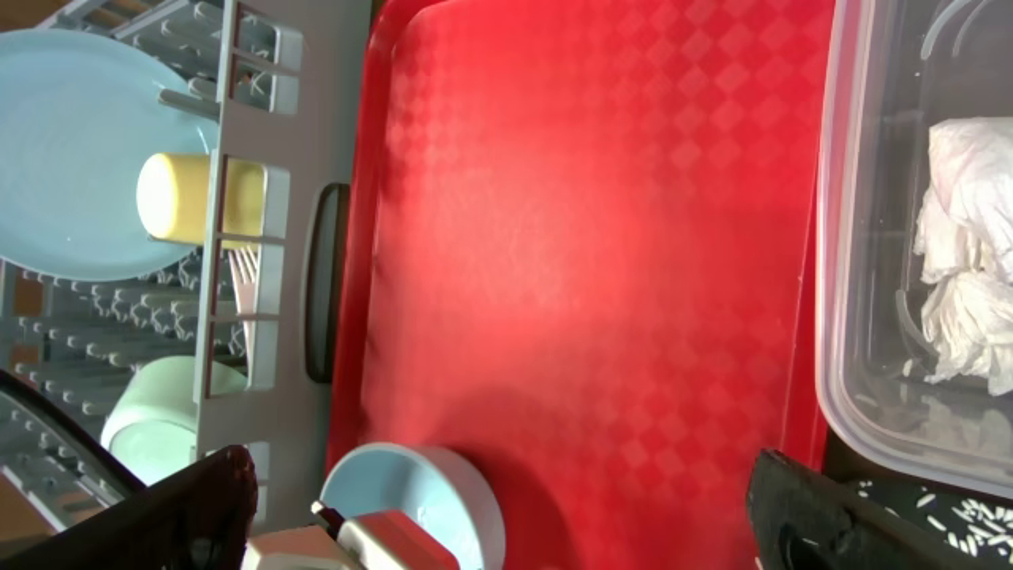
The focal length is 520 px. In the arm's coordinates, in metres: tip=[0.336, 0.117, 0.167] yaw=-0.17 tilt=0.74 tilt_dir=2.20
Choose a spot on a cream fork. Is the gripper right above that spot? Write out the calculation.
Cream fork: pixel (246, 273)
Where the gripper would land: (704, 378)
Error right in the picture ≈ -0.285 m
Error up in the picture ≈ 0.056 m
Picture right, in the arm's axes = (cos(yaw), sin(yaw)) = (cos(-0.17), sin(-0.17)) = (0.986, -0.169)
Picture up, in the arm's axes = (-sin(yaw), cos(yaw)) = (0.169, 0.986)
Move = error right × picture right + error up × picture up = -0.285 × (0.986, -0.169) + 0.056 × (0.169, 0.986) = (-0.272, 0.103) m
Goal = tip + move = (0.336, 0.117) + (-0.272, 0.103) = (0.064, 0.220) m
Length of the move = √((-0.272)² + 0.103²) = 0.291 m
Lined up (within 0.02 m)? 0.291 ≥ 0.02, so no
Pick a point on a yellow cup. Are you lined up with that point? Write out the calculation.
Yellow cup: pixel (181, 193)
Where the gripper would land: (704, 378)
Error right in the picture ≈ -0.295 m
Error up in the picture ≈ 0.105 m
Picture right, in the arm's axes = (cos(yaw), sin(yaw)) = (cos(-0.17), sin(-0.17)) = (0.986, -0.169)
Picture up, in the arm's axes = (-sin(yaw), cos(yaw)) = (0.169, 0.986)
Move = error right × picture right + error up × picture up = -0.295 × (0.986, -0.169) + 0.105 × (0.169, 0.986) = (-0.273, 0.153) m
Goal = tip + move = (0.336, 0.117) + (-0.273, 0.153) = (0.063, 0.270) m
Length of the move = √((-0.273)² + 0.153²) = 0.313 m
Lined up (within 0.02 m)? 0.313 ≥ 0.02, so no
